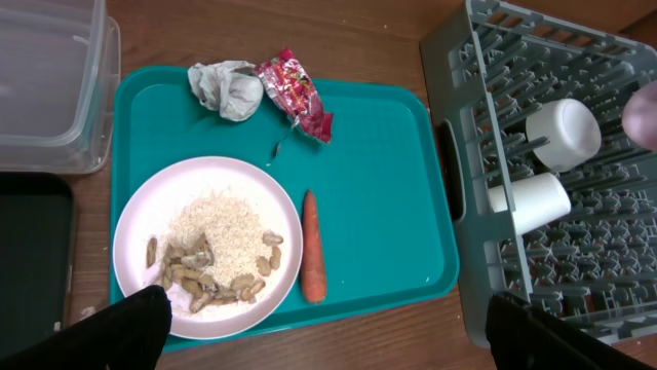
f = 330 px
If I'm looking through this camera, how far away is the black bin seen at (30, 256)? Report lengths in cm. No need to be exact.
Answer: Roughly 30 cm from the viewpoint.
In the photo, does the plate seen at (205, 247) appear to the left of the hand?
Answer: yes
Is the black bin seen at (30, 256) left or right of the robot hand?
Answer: It's left for the black bin seen at (30, 256).
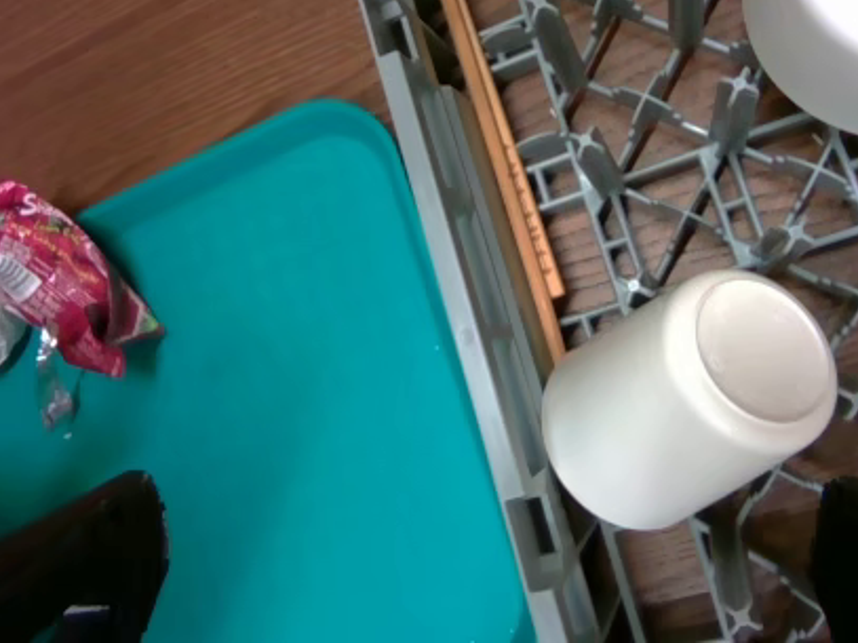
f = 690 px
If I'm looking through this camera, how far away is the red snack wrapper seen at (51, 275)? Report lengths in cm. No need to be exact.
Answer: Roughly 38 cm from the viewpoint.
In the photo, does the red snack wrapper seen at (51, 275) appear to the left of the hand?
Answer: yes
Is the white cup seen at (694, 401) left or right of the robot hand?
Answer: It's right for the white cup seen at (694, 401).
